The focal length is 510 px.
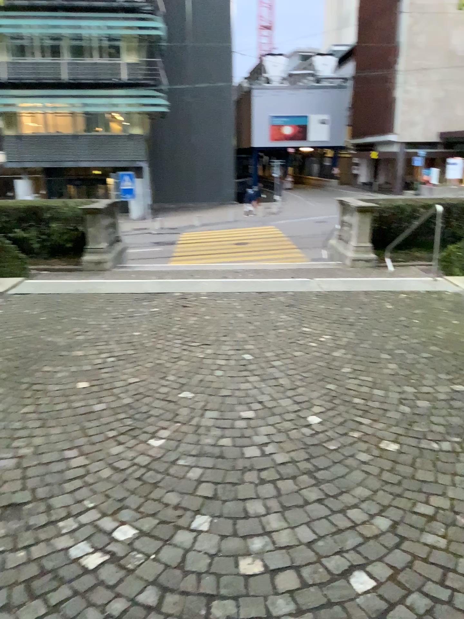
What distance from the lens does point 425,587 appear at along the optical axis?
6.12 ft

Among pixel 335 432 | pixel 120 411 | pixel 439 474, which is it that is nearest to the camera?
pixel 439 474

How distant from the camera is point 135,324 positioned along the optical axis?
4.94 m

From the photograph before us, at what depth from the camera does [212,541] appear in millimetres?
2098

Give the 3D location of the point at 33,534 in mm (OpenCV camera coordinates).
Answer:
(-823, 966, 2143)

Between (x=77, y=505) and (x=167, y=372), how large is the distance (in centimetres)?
156

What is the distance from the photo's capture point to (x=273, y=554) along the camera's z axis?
2.03 m

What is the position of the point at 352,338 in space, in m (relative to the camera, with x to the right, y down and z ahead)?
(1.08, 0.32, 4.54)

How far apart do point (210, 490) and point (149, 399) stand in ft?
3.55

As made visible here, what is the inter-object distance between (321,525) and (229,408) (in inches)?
45.7

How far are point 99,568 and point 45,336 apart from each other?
3.00m

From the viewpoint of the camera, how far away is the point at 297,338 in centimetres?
455

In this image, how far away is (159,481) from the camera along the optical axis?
2.50 metres

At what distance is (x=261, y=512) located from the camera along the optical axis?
7.46ft

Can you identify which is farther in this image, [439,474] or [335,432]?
[335,432]

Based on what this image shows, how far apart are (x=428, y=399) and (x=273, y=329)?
68.7 inches

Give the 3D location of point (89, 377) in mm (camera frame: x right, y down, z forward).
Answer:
(-1032, 543, 3744)

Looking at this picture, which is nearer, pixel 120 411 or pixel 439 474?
pixel 439 474

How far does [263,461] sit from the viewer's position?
105 inches

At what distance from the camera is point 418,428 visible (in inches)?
117

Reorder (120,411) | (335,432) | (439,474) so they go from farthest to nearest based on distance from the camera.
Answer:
(120,411) > (335,432) > (439,474)

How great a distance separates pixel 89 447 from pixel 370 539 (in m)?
1.53

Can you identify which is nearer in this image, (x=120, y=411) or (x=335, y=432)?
(x=335, y=432)
